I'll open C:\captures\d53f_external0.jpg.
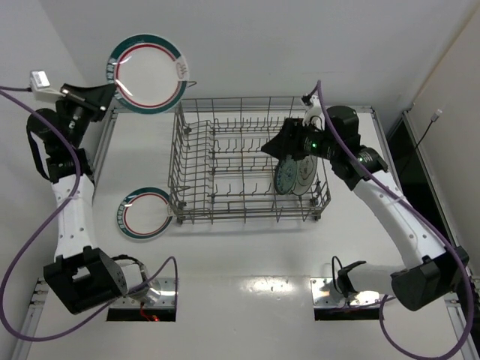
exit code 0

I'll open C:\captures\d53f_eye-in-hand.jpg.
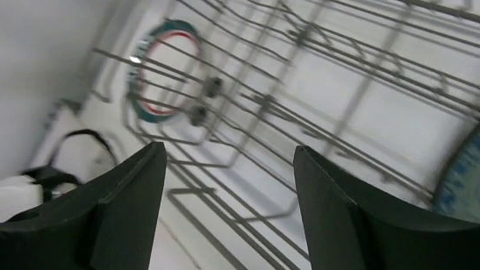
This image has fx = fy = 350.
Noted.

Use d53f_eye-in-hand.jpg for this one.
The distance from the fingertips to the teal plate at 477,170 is 280 mm.
